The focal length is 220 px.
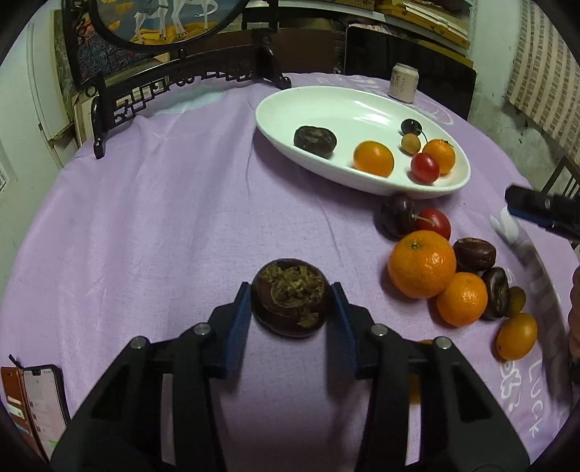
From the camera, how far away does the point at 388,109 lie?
11.33 inches

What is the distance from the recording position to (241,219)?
0.531 ft

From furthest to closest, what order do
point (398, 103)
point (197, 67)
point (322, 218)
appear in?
point (197, 67), point (398, 103), point (322, 218)

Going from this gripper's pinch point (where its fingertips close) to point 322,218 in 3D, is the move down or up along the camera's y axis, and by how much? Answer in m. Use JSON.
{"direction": "up", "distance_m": 0.044}

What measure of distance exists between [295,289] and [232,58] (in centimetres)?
45.2

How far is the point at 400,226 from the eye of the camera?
142 millimetres

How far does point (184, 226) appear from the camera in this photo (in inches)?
6.13

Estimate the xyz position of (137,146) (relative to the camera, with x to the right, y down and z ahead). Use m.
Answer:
(-0.217, -0.120, 0.246)

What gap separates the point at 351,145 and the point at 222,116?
7.76 inches

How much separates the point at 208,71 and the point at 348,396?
50.1 centimetres

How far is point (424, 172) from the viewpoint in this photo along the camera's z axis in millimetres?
173

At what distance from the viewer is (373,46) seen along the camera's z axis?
1834mm

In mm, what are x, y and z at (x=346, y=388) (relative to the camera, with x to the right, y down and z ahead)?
(30, 83, 92)

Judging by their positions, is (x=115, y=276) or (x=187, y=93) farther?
(x=187, y=93)

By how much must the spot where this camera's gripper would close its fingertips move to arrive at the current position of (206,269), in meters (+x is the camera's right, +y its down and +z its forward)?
(-0.053, -0.010, 0.004)

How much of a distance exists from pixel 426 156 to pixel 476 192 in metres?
0.112

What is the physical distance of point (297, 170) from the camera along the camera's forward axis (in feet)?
0.662

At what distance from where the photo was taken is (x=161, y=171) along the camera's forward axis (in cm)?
20.0

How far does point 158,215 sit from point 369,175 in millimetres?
166

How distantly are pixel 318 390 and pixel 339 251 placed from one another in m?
0.090

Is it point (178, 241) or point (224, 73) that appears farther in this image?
point (224, 73)

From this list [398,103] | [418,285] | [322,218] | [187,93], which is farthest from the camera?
[187,93]

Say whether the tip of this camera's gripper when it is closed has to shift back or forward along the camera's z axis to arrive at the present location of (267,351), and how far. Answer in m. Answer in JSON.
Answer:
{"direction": "back", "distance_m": 0.025}

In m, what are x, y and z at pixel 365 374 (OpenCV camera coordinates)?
(0.026, 0.049, 0.061)

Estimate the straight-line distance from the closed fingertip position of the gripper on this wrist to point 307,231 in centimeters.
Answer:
4.5

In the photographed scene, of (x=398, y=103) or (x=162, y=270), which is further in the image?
(x=398, y=103)

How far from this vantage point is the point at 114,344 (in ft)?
0.310
